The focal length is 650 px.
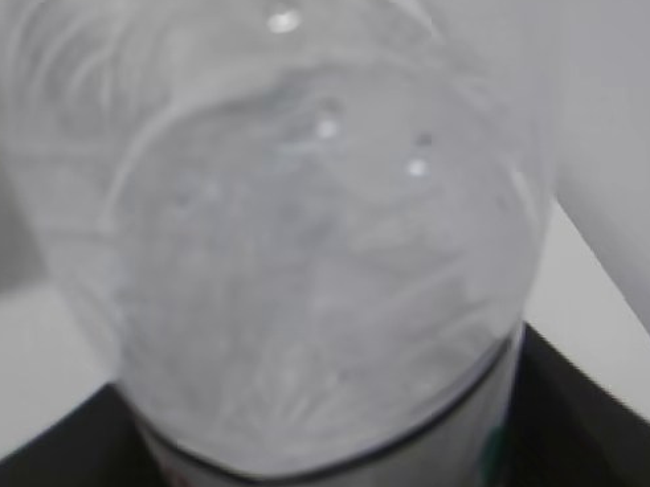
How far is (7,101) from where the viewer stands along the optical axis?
0.842 feet

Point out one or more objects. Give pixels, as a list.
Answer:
- bottle [293,262]

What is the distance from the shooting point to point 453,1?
0.35 meters

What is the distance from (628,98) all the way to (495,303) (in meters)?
0.14

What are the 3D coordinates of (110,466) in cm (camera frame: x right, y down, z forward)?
(-2.4, 2.5, 7.5)

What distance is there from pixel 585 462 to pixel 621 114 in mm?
309

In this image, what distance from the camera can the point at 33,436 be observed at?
0.686 feet

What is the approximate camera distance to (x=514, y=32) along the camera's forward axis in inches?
13.68

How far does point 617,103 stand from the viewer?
0.34 meters

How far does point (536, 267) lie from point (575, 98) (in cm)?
10.0

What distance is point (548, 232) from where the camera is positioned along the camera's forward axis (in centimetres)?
36.2

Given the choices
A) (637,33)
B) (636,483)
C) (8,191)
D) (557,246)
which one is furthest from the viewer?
(557,246)

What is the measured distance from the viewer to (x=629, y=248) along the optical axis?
1.189 ft

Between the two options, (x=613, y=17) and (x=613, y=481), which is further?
(x=613, y=17)

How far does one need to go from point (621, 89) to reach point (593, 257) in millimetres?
97

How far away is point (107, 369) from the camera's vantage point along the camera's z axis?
22.8 cm

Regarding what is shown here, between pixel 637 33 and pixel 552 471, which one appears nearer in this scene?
pixel 552 471

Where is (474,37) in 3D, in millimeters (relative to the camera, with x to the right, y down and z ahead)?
(82, -113, 349)
